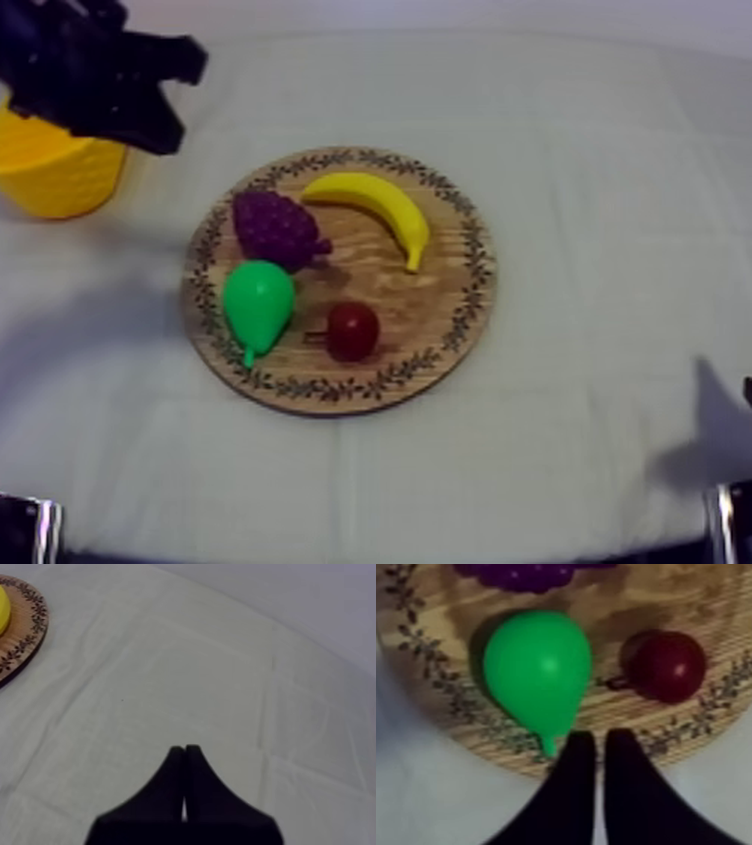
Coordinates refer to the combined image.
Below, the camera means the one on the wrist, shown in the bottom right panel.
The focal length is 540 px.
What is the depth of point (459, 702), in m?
0.366
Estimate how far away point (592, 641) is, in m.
0.392
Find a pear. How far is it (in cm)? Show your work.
Pixel: (537, 669)
Opposite edges: (500, 624), (578, 707)
Span in pixels = √((578 − 500)² + (707 − 624)²) = 114 px
Actual span ≈ 7.3 cm
Depth = focal length × actual span ÷ span in pixels = 540 × 7.3 ÷ 114 = 34.6 cm
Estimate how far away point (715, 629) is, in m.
0.413
